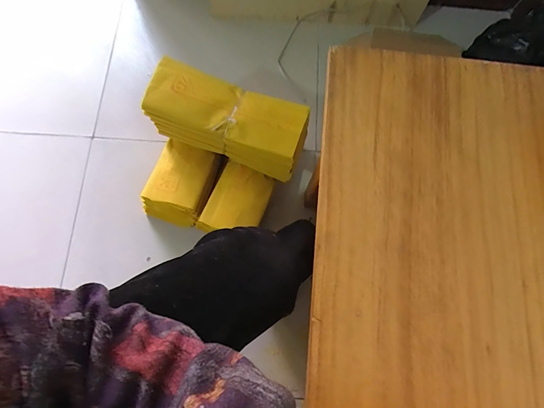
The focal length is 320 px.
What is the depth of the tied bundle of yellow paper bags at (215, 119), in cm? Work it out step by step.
Edges: (147, 86), (303, 147)
Actual size ≈ 35.8 cm
Size in the image = √((303 − 147)² + (147 − 86)²) = 168 px
Depth = focal length × actual size / size in the image = 320 × 35.8 / 168 = 68.2 cm
